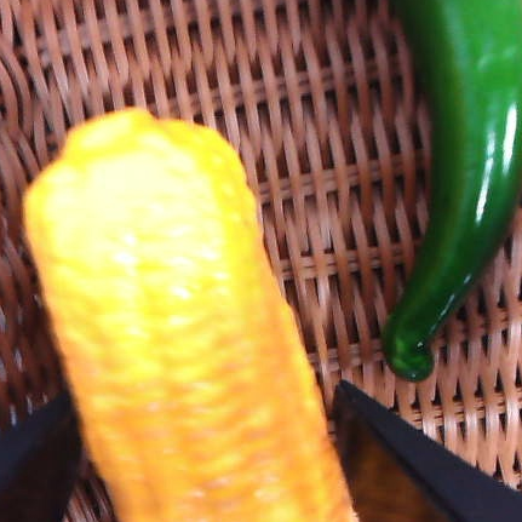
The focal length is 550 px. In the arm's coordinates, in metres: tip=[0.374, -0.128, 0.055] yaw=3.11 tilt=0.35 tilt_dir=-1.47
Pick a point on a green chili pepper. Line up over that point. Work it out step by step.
Green chili pepper: at (464, 170)
Where the gripper would land: (215, 399)
Gap right in the picture ≈ 0.053 m
Gap up in the picture ≈ 0.051 m
Picture right, in the arm's axes = (cos(yaw), sin(yaw)) = (cos(3.11), sin(3.11)) = (-1.000, 0.032)
Picture up, in the arm's axes = (-sin(yaw), cos(yaw)) = (-0.032, -1.000)
Move = gap right × picture right + gap up × picture up = 0.053 × (-1.000, 0.032) + 0.051 × (-0.032, -1.000) = (-0.055, -0.049) m
Goal = tip + move = (0.374, -0.128) + (-0.055, -0.049) = (0.319, -0.177) m
Length of the move = √((-0.055)² + (-0.049)²) = 0.074 m
Lined up already (within 0.02 m)? 0.074 ≥ 0.02, so no
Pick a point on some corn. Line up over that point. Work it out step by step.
Corn: at (178, 376)
Where the gripper would land: (215, 399)
Gap right in the picture ≈ -0.005 m
Gap up in the picture ≈ 0.012 m
Picture right, in the arm's axes = (cos(yaw), sin(yaw)) = (cos(3.11), sin(3.11)) = (-1.000, 0.032)
Picture up, in the arm's axes = (-sin(yaw), cos(yaw)) = (-0.032, -1.000)
Move = gap right × picture right + gap up × picture up = -0.005 × (-1.000, 0.032) + 0.012 × (-0.032, -1.000) = (0.005, -0.012) m
Goal = tip + move = (0.374, -0.128) + (0.005, -0.012) = (0.379, -0.140) m
Length of the move = √(0.005² + (-0.012)²) = 0.013 m
Lined up already (within 0.02 m)? 0.013 < 0.02, so yes
